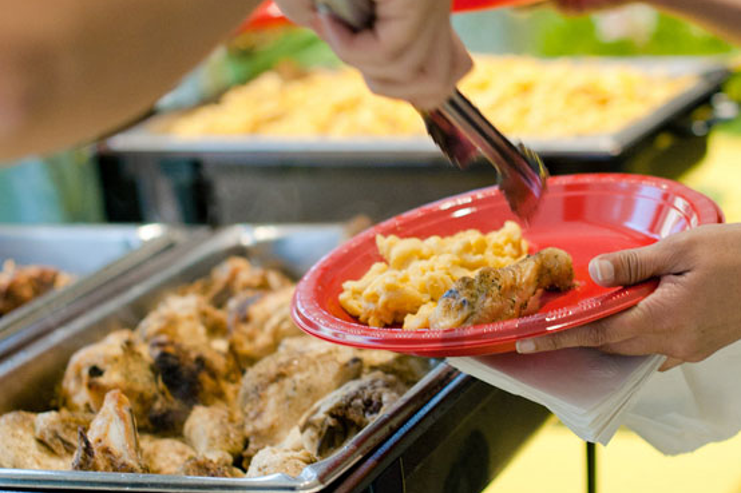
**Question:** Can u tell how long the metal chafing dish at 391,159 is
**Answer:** roughly 553 mm

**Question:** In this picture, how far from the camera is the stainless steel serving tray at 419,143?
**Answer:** roughly 1391 mm

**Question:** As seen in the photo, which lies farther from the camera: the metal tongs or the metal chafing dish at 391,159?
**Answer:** the metal chafing dish

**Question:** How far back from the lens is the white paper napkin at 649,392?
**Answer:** roughly 975 mm

